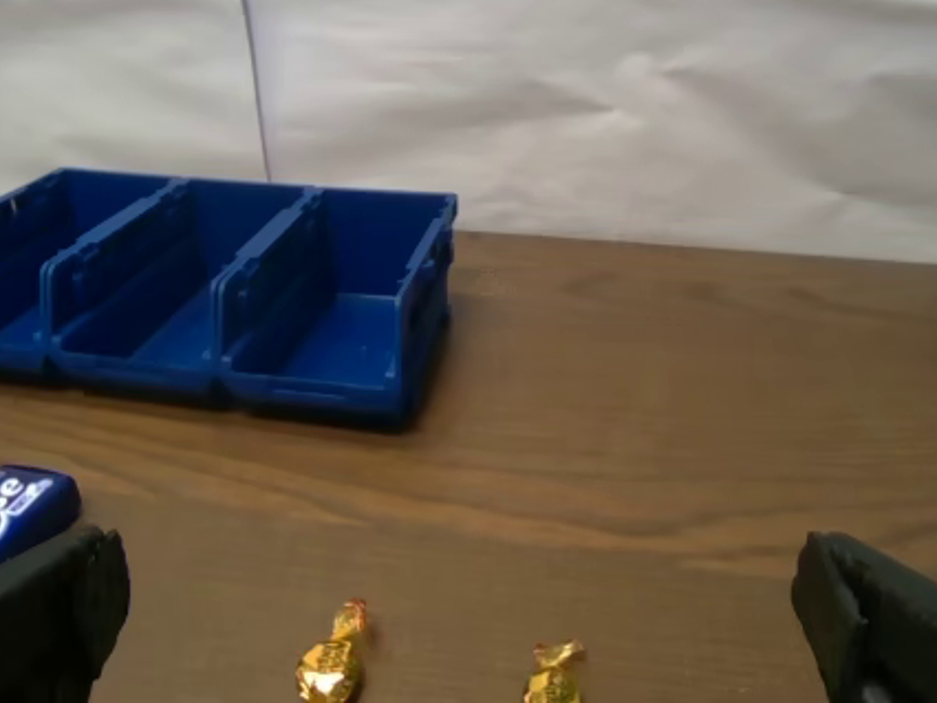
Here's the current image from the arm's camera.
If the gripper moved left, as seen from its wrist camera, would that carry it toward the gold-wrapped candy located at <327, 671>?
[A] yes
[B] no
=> [A]
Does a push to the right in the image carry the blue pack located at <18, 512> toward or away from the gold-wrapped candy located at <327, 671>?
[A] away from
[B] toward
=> [B]
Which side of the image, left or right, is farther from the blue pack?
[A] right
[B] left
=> [A]
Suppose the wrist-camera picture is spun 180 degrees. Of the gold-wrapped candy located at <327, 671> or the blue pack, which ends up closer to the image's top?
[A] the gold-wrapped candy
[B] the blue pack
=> [A]
